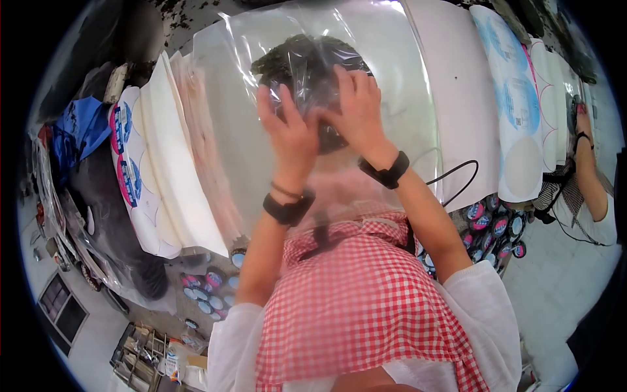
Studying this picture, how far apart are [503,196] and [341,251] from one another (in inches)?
18.46

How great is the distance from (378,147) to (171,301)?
0.810 meters

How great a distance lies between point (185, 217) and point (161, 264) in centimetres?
35.0

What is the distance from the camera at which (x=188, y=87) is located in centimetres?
27.2

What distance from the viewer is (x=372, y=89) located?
0.260 meters

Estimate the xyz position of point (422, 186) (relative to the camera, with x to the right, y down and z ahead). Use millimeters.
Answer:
(155, -20, 287)

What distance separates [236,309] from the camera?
0.240 metres

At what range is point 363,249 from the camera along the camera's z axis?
0.243m

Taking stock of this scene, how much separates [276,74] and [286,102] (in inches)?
2.22

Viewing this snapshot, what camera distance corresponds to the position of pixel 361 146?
10.82 inches

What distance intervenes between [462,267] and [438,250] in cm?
5.0

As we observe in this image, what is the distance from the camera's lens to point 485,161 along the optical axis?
0.350 m

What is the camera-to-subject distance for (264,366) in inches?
5.64

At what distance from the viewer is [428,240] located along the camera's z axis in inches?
11.07

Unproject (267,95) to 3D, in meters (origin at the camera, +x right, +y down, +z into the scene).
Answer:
(-0.076, -0.140, 0.241)

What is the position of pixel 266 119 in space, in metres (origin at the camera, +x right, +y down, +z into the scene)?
(-0.074, -0.105, 0.245)

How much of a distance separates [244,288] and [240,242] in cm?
15.7

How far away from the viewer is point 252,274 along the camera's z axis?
0.967 feet
